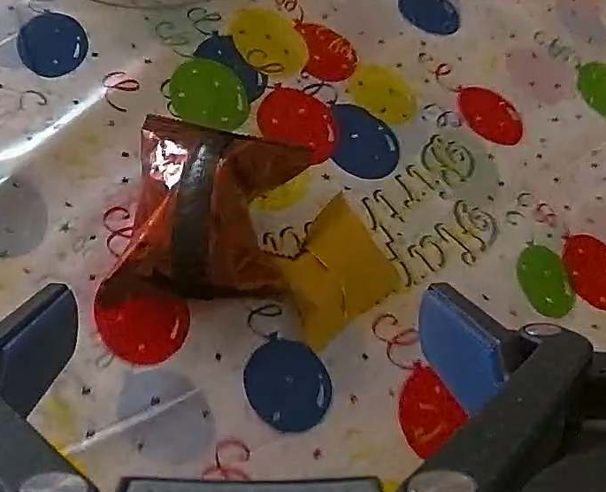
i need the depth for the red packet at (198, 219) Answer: 268 mm
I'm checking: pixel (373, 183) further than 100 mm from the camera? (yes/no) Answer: Yes
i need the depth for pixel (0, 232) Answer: 299 mm
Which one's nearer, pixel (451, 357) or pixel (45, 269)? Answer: Pixel (451, 357)
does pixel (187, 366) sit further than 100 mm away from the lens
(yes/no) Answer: Yes
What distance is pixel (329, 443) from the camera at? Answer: 283 mm
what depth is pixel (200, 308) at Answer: 302 mm
